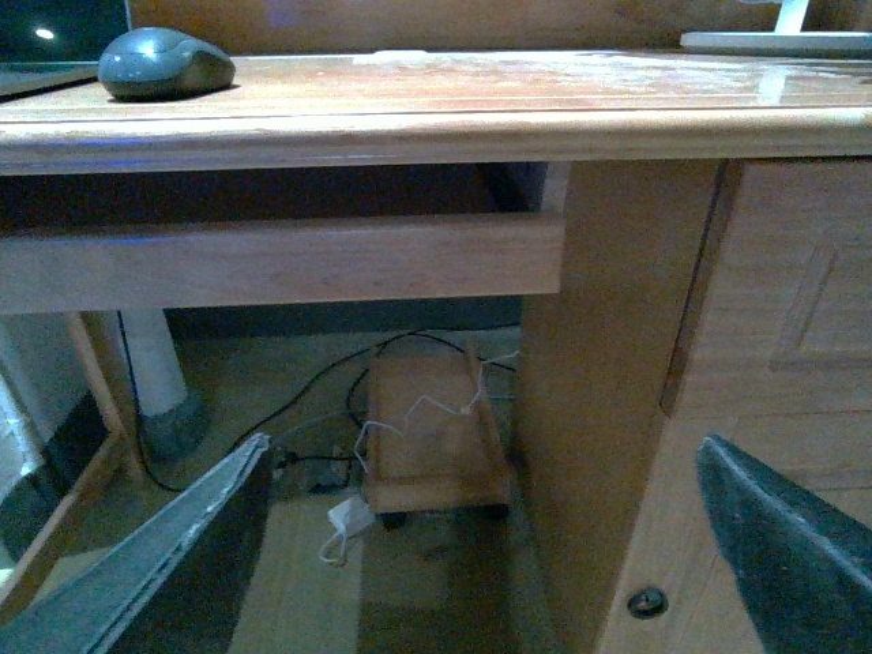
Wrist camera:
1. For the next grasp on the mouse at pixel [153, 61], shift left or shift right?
left
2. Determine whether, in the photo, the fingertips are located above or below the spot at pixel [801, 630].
above
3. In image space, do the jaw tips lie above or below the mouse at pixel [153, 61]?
below
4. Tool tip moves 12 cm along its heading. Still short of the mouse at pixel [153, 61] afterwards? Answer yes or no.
yes
